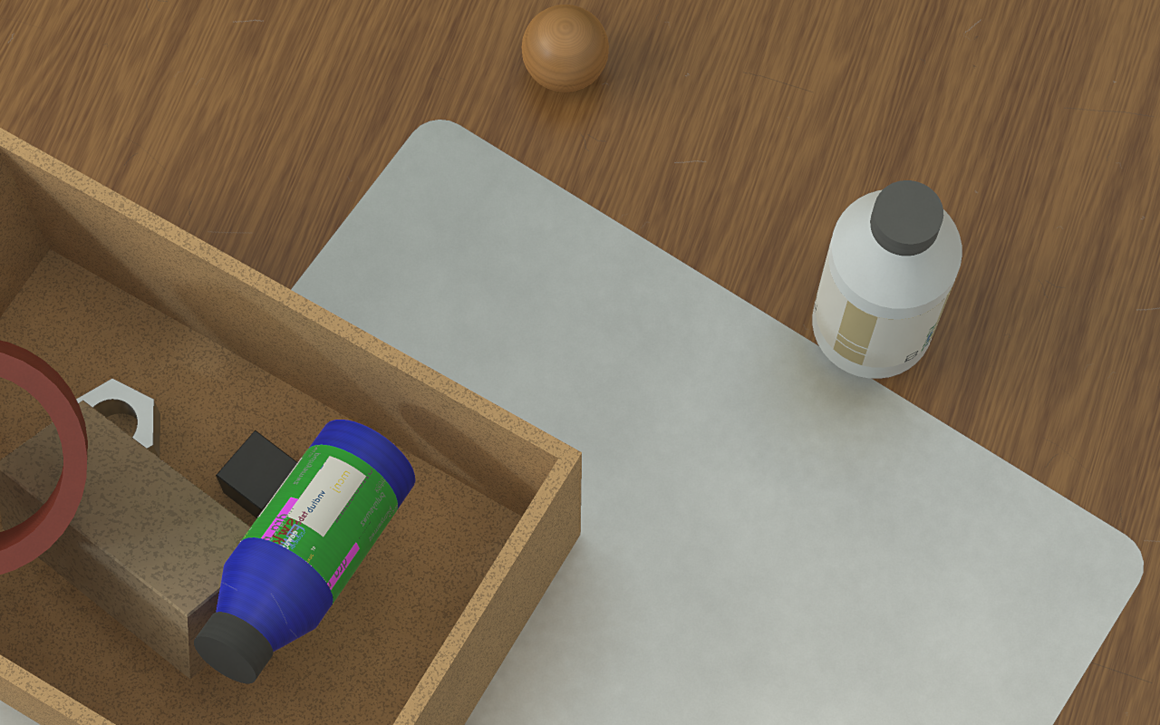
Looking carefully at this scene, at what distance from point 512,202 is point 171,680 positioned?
28.2 cm

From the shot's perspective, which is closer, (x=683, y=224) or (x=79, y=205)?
(x=79, y=205)

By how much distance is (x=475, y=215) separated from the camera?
1.153 metres

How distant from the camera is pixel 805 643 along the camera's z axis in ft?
3.538

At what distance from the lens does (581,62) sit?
3.753 feet

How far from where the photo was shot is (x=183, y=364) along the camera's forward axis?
1.122 meters

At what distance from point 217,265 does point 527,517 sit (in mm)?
174

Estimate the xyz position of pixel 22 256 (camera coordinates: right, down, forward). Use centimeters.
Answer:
(-26.3, -5.0, 111.7)

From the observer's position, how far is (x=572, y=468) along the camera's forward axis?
38.64 inches

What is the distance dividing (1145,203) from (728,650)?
30.6cm

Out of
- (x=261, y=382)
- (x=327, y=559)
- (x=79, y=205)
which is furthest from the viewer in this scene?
(x=261, y=382)

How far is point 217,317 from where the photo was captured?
108.4 centimetres

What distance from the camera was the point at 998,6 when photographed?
3.921 ft

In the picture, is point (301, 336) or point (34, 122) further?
point (34, 122)

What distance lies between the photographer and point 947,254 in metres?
1.038

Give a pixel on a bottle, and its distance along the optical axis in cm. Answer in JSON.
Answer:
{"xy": [304, 547], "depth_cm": 97.3}

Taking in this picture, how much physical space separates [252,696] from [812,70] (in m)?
0.413

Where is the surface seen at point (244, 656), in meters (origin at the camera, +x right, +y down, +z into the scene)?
(-0.135, 0.119, 0.954)
